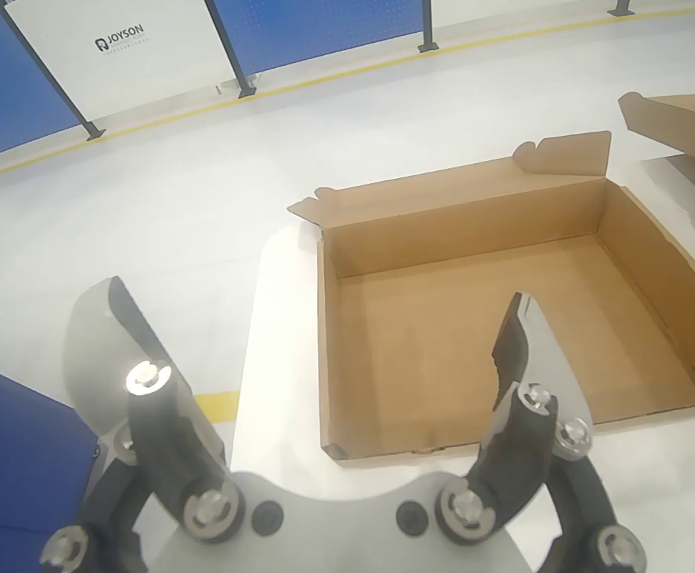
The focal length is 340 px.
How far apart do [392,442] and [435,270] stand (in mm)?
194

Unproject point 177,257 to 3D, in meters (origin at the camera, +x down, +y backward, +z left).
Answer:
(-0.141, -1.665, 0.839)

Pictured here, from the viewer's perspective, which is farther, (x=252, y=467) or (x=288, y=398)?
(x=288, y=398)

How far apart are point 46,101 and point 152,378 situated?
3893 mm

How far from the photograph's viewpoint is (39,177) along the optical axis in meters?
2.653

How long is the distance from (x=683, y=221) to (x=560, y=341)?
0.761 feet

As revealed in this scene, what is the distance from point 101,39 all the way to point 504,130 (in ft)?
9.518

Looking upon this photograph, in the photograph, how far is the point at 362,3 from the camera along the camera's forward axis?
2.347m

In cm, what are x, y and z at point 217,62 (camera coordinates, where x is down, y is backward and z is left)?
(-175.7, -259.2, 101.8)

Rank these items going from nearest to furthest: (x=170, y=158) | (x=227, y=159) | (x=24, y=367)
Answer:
(x=24, y=367) < (x=227, y=159) < (x=170, y=158)

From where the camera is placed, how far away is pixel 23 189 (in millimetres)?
2571

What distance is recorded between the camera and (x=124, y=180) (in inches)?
89.51

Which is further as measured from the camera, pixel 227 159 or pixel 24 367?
pixel 227 159

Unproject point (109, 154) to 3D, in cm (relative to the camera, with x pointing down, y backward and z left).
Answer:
(-104.0, -260.7, 188.7)

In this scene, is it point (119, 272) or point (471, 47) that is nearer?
point (119, 272)

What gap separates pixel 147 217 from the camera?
1937 millimetres

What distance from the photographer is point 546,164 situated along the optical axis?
455mm

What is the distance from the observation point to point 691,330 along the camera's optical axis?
0.271 meters

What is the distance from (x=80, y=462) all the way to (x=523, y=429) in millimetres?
1353

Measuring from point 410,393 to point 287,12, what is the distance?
2949 millimetres

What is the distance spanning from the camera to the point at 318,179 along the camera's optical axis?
1.816m

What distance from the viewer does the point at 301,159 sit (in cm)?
198.1

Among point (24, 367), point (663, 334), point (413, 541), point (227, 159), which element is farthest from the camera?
point (227, 159)
